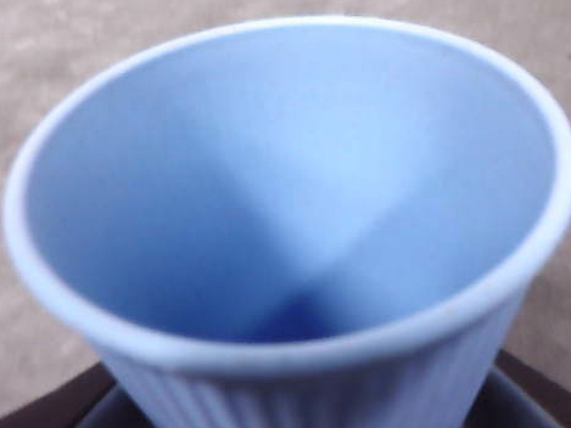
How far into the scene is the empty cup seen at <292, 189>, counting from the camera? From where the picture was taken, the empty cup seen at <292, 189> is about 123 mm away.
What's the depth of the spot at pixel <563, 316> in this frame? Relative to the camera, the spot at pixel <563, 316> sits at a depth of 175 mm.
Check if the spot at pixel <395, 69> is closer to camera than the spot at pixel <554, 361>. Answer yes or no. Yes.
How far does the spot at pixel <429, 410> lie from the point of view of this shot? Looking through the camera, the spot at pixel <429, 410> is about 67 mm away.
Estimate the distance between the camera and the spot at pixel <446, 156>. The spot at pixel <446, 156> appears at a camera distance of 100 mm.
Please report how much more distance separates the camera from the spot at pixel <247, 334> than from the spot at pixel <452, 260>. The spot at pixel <247, 334> is more remote from the camera than the spot at pixel <452, 260> by 36 mm.
Distance between the empty cup seen at <292, 189> and the spot at pixel <429, 410> please The segment joining the empty cup seen at <292, 189> and the spot at pixel <429, 410> has a length of 65 mm.
